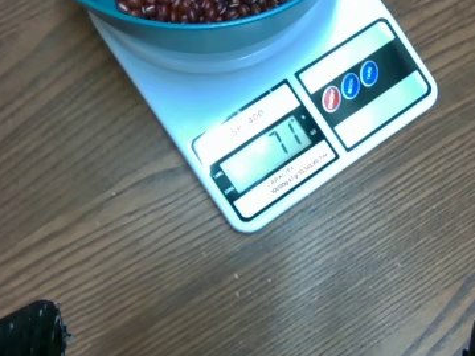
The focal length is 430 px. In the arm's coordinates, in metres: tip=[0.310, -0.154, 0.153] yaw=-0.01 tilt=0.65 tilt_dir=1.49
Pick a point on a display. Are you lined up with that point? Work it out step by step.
Display: at (267, 152)
Spot straight below the gripper: (256, 282)
Error right in the image ~ 0.005 m
Error up in the image ~ 0.074 m
Image right, in the arm's axes = (cos(yaw), sin(yaw)) = (cos(-0.01), sin(-0.01)) = (1.000, -0.010)
Image up, in the arm's axes = (-sin(yaw), cos(yaw)) = (0.010, 1.000)
Move = error right * image right + error up * image up = 0.005 * (1.000, -0.010) + 0.074 * (0.010, 1.000) = (0.006, 0.074) m
Goal = tip + move = (0.310, -0.154) + (0.006, 0.074) = (0.316, -0.080) m
Distance to move = sqrt(0.006**2 + 0.074**2) = 0.074 m
Lined up (within 0.02 m)? 0.074 >= 0.02, so no
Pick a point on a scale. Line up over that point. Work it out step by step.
Scale: at (277, 109)
Spot straight below the gripper: (256, 282)
Error right in the image ~ 0.010 m
Error up in the image ~ 0.099 m
Image right, in the arm's axes = (cos(yaw), sin(yaw)) = (cos(-0.01), sin(-0.01)) = (1.000, -0.010)
Image up, in the arm's axes = (-sin(yaw), cos(yaw)) = (0.010, 1.000)
Move = error right * image right + error up * image up = 0.010 * (1.000, -0.010) + 0.099 * (0.010, 1.000) = (0.011, 0.099) m
Goal = tip + move = (0.310, -0.154) + (0.011, 0.099) = (0.321, -0.055) m
Distance to move = sqrt(0.011**2 + 0.099**2) = 0.100 m
Lined up before moving (within 0.02 m)? 0.100 >= 0.02, so no
